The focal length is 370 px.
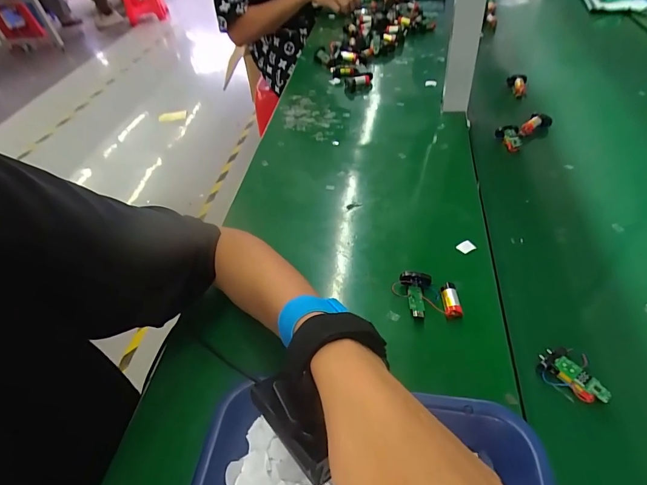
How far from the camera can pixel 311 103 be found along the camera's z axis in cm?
68.7

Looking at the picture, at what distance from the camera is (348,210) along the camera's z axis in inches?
19.55

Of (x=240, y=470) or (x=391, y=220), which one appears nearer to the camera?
(x=240, y=470)

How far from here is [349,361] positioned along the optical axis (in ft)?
0.641

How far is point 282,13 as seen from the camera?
1004 mm

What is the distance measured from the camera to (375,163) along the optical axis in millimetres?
550

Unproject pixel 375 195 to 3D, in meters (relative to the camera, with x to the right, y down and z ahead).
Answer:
(0.071, -0.065, 0.506)

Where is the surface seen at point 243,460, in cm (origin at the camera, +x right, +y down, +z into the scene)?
(-6.4, 17.4, 29.3)

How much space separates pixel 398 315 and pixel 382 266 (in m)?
0.069

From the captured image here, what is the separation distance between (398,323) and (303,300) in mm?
166

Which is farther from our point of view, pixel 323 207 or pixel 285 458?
pixel 323 207

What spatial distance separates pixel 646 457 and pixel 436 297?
286mm

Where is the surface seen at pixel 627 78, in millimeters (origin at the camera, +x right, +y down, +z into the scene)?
(561, -303, 679)

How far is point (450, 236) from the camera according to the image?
452mm

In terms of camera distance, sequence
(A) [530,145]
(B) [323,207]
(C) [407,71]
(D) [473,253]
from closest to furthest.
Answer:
(D) [473,253]
(B) [323,207]
(A) [530,145]
(C) [407,71]

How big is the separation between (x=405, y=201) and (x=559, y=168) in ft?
0.763

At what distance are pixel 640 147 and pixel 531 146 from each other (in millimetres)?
148

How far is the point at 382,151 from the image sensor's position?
56.5 cm

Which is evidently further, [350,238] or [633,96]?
[633,96]

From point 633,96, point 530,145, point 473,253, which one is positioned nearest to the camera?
point 473,253

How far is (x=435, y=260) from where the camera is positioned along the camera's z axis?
1.433ft

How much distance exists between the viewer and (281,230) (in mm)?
482

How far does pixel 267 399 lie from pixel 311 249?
24.3 centimetres
